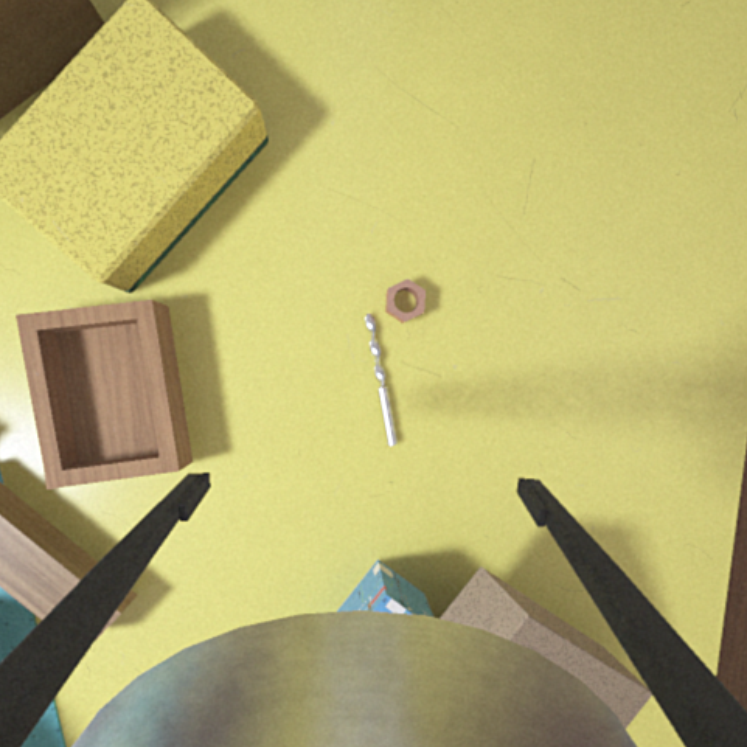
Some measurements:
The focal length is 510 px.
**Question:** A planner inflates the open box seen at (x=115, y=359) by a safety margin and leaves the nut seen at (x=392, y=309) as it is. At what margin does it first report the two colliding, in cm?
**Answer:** 11.0

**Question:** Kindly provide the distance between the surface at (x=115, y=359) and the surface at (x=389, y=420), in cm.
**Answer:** 14.0

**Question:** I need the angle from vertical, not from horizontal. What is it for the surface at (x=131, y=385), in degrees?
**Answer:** 90

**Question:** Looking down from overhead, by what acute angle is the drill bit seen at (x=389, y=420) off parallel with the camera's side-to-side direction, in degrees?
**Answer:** 80

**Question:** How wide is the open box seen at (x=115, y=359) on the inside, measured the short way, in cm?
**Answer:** 4.5

